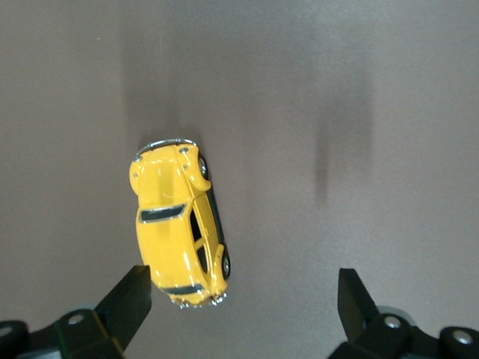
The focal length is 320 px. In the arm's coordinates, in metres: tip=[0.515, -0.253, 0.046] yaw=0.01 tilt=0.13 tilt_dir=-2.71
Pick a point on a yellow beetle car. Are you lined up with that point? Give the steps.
Yellow beetle car: at (179, 231)
Going straight down, the gripper lands at: (259, 245)
Gap right in the picture ≈ -0.041 m
Gap up in the picture ≈ 0.022 m
Picture right, in the arm's axes = (cos(yaw), sin(yaw)) = (cos(0.01), sin(0.01)) = (1.000, 0.010)
Picture up, in the arm's axes = (-sin(yaw), cos(yaw)) = (-0.010, 1.000)
Move = gap right × picture right + gap up × picture up = -0.041 × (1.000, 0.010) + 0.022 × (-0.010, 1.000) = (-0.041, 0.022) m
New position = tip + move = (0.515, -0.253) + (-0.041, 0.022) = (0.474, -0.231) m
Distance to move = √((-0.041)² + 0.022²) = 0.047 m
Lined up (within 0.02 m)? 0.047 ≥ 0.02, so no
